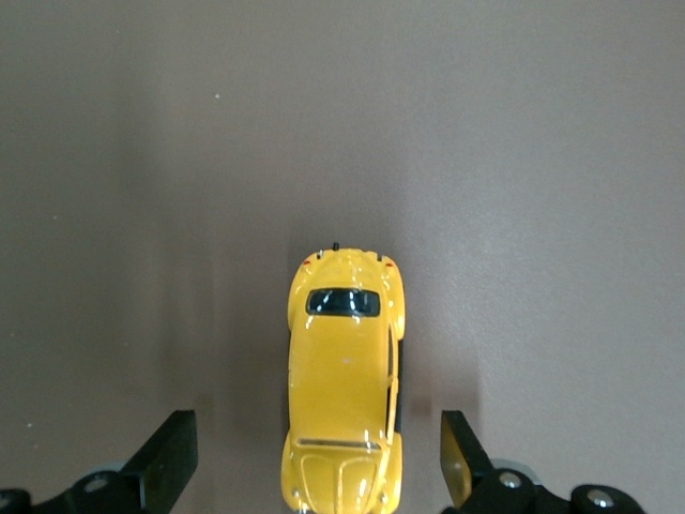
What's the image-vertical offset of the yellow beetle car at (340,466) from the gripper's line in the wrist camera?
0.7 centimetres down
